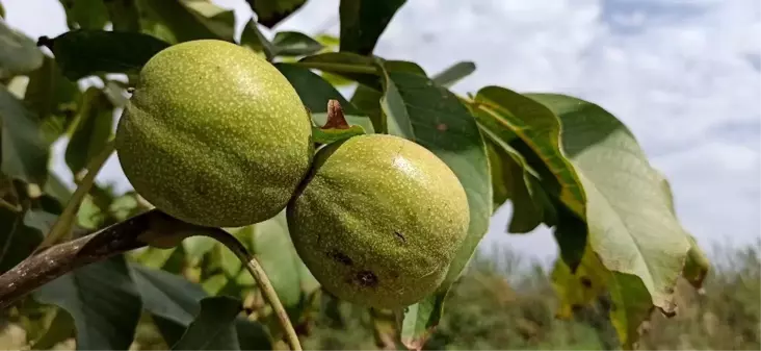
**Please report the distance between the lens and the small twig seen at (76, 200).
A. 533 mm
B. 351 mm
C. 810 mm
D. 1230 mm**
B

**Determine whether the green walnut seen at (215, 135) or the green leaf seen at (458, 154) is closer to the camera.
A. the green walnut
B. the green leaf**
A

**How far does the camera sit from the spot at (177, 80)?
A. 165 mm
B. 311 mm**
B

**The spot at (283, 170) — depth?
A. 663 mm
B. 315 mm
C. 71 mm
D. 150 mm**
B

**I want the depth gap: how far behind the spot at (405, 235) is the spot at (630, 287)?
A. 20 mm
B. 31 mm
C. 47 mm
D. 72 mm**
D

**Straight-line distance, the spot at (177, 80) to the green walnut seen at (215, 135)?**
18 mm

